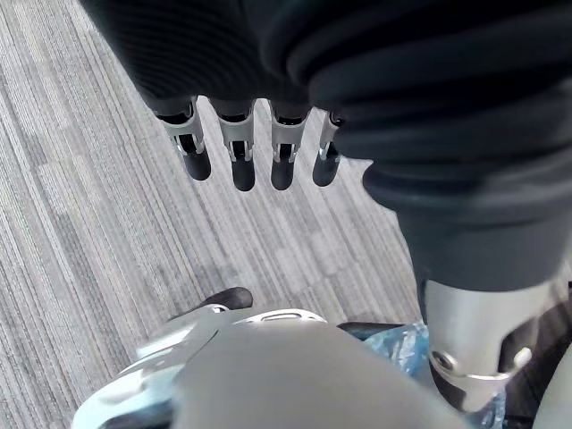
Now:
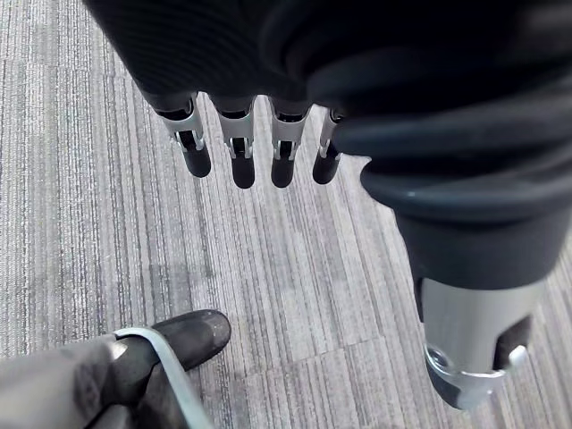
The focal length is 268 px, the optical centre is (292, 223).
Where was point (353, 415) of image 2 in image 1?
[343, 316]
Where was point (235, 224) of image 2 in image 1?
[232, 217]
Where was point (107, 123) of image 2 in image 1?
[129, 177]
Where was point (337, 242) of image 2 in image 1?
[308, 207]
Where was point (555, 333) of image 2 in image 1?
hidden
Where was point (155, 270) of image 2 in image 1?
[192, 260]
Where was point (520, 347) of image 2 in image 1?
on the gripper
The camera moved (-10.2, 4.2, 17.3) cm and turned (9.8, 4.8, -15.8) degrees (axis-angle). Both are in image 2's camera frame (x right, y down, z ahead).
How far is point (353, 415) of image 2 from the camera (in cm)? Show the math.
Match in image 1: (343, 316)
Lens distortion: small
Without the rotation = (343, 316) rotated by (-9.8, -4.8, 15.8) degrees = (288, 378)
Parallax in x = 288 − 353 = -65 px
Pixels from centre = 288 − 292 = -4 px
Depth = (focal length × move right − pixels from centre × move ahead) / parallax = (268 × (-10.2) − (-4) × 17.3) / (-65) = (-2733.6 − (-69.2)) / (-65) = -2664.4 / (-65) = 41.0 cm
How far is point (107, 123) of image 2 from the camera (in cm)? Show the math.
Match in image 1: (129, 177)
Lens distortion: small
Without the rotation = (129, 177) rotated by (-9.8, -4.8, 15.8) degrees = (115, 175)
Parallax in y = 175 − 123 = 52 px
Pixels from centre = 175 − 223 = -48 px
Depth = (focal length × move down − pixels from centre × move ahead) / parallax = (268 × 4.2 − (-48) × 17.3) / 52 = (1125.6 − (-830.4)) / 52 = 1956 / 52 = 37.6 cm
